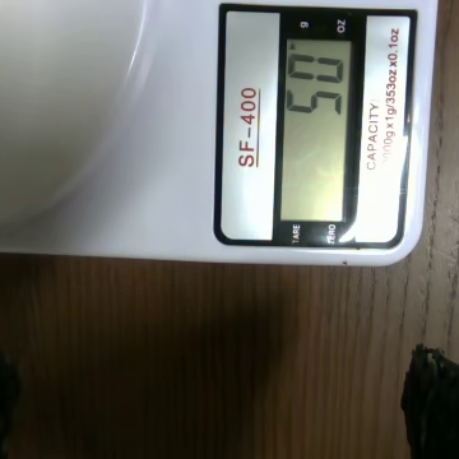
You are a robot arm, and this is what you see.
[request] Is the white scale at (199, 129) on the gripper's line, within 30 mm?
a) Yes
b) No
[reply] b)
[request] Along the approach direction, how far is the white scale past the fingertips?
a) 50 mm
b) 26 mm
c) 14 mm
d) 94 mm
[reply] a)
